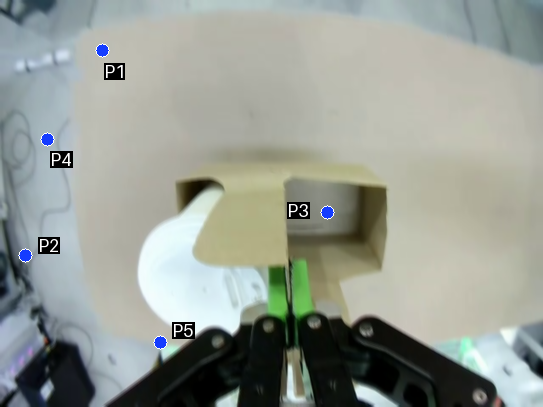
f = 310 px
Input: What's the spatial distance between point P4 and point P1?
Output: 51.8 inches.
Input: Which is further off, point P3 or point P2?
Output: Point P2.
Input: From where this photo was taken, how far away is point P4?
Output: 53.0 inches.
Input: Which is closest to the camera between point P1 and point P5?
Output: Point P1.
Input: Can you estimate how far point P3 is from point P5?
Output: 16.2 inches.
